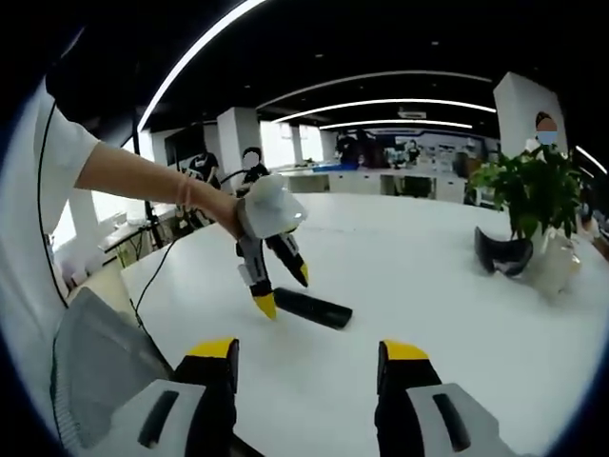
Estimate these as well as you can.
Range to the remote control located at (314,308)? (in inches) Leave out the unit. 12.0
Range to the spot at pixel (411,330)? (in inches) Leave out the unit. 9.7
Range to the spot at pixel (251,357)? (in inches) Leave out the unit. 9.5
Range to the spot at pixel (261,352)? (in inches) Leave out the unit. 9.8
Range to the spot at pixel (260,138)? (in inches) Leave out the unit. 157.1
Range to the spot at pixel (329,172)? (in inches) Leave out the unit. 115.1
